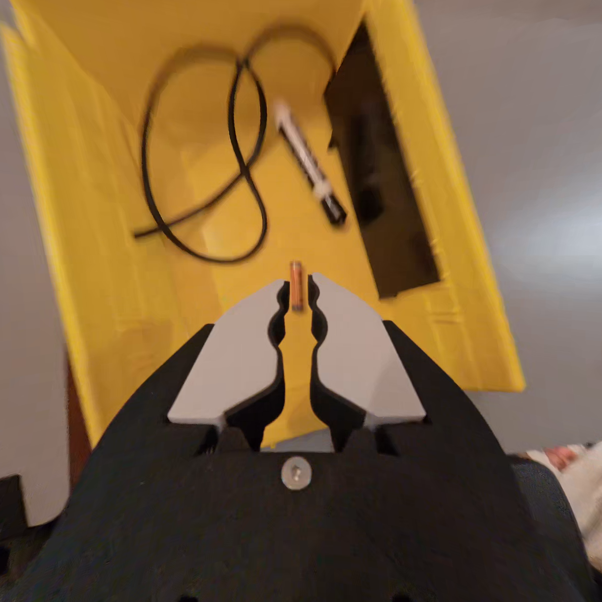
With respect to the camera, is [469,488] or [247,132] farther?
[247,132]

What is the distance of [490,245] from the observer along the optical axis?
248mm

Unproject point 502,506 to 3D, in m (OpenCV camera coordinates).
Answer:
(0.039, 0.039, 0.048)

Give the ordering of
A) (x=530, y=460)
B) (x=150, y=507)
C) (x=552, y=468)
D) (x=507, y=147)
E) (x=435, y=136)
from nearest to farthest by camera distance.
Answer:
(x=150, y=507)
(x=435, y=136)
(x=530, y=460)
(x=507, y=147)
(x=552, y=468)

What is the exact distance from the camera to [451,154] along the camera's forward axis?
0.14 metres

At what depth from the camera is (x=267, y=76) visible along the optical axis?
210 millimetres

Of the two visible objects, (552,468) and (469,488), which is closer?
(469,488)

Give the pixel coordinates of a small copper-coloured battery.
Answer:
[295, 288]

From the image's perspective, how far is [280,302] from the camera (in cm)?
11.9

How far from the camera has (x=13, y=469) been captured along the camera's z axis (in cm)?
19.6

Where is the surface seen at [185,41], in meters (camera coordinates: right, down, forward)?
(-0.081, -0.182, 0.177)

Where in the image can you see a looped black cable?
(202, 156)

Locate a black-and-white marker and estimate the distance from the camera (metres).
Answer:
(309, 163), 0.220 metres

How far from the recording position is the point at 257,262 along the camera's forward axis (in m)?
0.23

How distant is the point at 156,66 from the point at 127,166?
74 mm

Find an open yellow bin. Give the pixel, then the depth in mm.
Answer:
(130, 293), 162 mm

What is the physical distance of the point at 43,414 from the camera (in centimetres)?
20.2

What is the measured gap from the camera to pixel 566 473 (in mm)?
301

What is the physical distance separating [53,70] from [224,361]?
208mm

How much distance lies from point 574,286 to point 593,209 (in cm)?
8.3

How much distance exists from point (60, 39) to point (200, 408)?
246 mm
